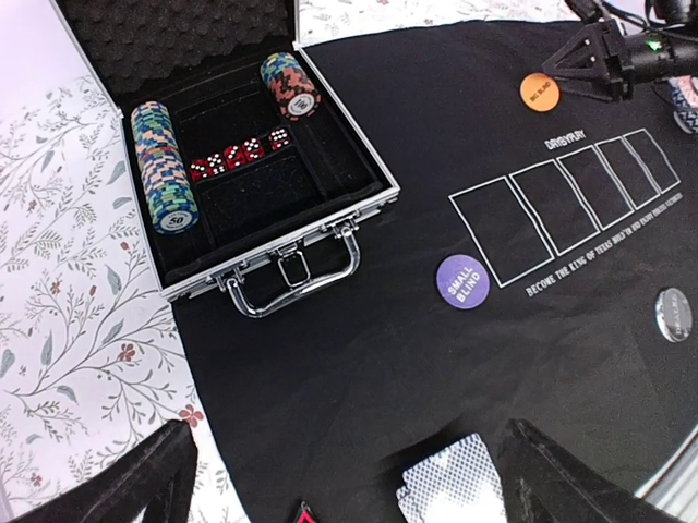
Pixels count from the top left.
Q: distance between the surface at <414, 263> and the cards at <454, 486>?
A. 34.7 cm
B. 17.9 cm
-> B
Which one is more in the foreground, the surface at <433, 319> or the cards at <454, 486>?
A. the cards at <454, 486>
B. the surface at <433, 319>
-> A
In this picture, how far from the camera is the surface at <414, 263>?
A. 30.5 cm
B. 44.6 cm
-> A
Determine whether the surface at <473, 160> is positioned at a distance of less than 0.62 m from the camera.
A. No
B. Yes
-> B
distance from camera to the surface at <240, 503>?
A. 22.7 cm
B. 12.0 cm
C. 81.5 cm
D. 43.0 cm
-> A
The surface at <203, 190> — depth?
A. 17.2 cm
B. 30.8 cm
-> B
